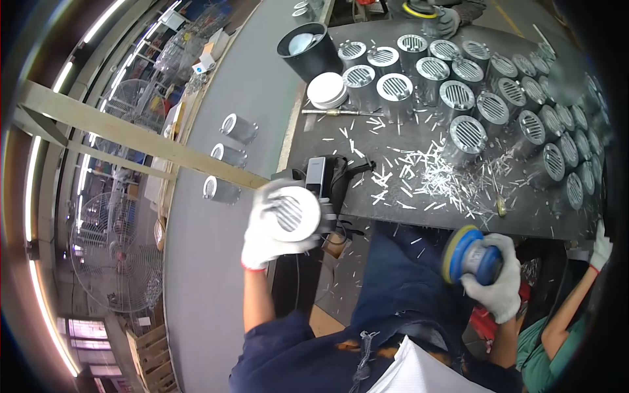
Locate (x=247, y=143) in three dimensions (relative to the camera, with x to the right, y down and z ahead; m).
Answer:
(-0.257, -0.195, 0.763)

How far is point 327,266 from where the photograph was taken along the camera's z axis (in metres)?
1.282

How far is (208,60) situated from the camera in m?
1.204

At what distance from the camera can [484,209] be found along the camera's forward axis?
351 mm

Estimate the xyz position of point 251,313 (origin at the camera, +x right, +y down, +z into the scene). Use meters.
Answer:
(-0.125, 0.255, 0.355)

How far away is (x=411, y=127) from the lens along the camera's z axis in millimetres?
477

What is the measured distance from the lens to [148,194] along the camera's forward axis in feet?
4.079

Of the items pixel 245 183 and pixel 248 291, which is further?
pixel 245 183

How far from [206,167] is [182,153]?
75 mm

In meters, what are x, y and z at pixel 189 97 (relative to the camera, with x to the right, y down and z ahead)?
(-0.925, -0.714, 1.198)

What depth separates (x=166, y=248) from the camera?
99.1 cm

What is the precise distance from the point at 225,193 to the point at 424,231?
0.682 m

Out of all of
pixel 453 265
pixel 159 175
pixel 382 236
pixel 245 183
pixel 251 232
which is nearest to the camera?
pixel 453 265

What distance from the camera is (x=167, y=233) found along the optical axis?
1014mm

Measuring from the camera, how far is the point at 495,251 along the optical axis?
0.656 ft

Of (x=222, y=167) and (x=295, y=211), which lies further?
(x=222, y=167)

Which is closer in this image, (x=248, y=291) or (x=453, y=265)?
(x=453, y=265)

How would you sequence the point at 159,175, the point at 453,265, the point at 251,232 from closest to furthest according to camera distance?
the point at 453,265 < the point at 251,232 < the point at 159,175

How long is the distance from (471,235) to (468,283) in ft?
0.270

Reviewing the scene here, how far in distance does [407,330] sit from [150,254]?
242.9cm

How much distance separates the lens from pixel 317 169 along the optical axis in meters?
0.520

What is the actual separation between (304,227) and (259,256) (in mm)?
112

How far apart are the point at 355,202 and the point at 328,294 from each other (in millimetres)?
1016
